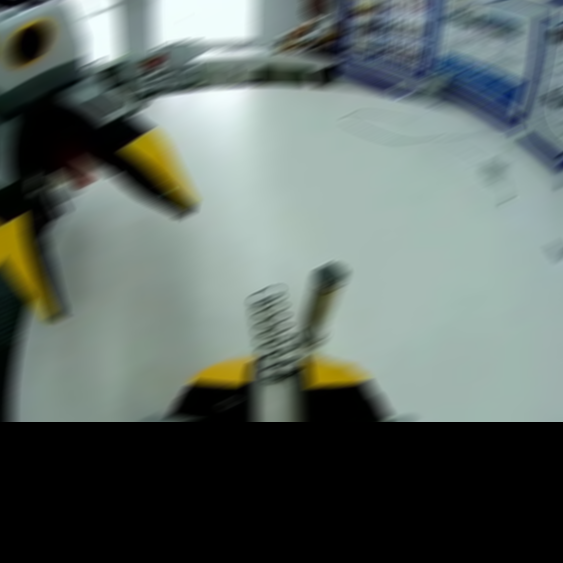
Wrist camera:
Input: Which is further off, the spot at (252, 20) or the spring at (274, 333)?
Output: The spot at (252, 20).
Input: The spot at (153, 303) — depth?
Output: 0.138 meters.
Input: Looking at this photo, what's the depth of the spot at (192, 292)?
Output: 0.147 meters.
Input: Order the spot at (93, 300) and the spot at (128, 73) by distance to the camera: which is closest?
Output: The spot at (93, 300).
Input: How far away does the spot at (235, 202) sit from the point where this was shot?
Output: 0.221 meters.
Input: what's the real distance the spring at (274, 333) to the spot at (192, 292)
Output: 0.057 meters.
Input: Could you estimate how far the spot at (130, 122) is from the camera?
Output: 0.115 meters.
